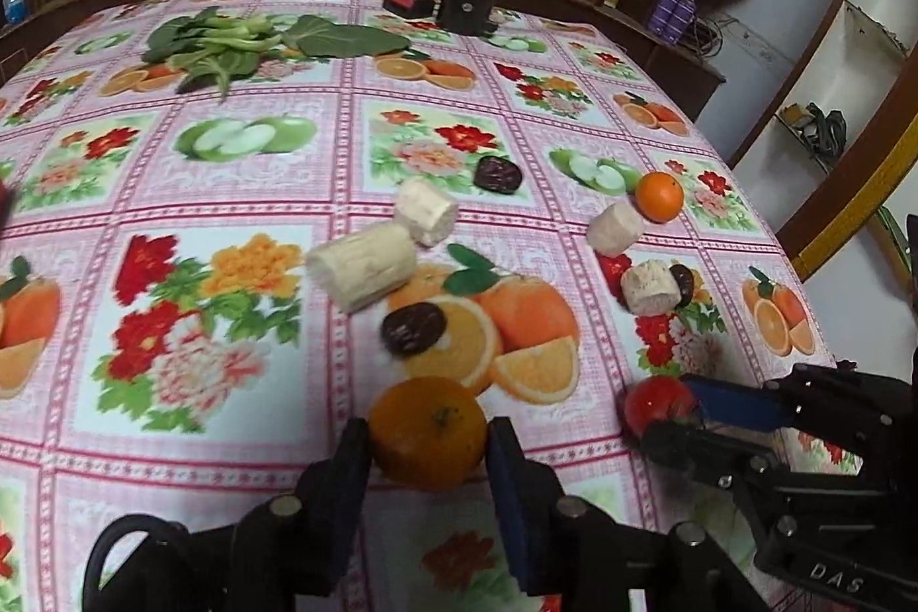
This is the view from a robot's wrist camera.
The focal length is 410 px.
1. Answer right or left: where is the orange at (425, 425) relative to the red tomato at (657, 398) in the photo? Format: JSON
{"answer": "left"}
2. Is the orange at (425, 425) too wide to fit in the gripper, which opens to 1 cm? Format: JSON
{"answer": true}
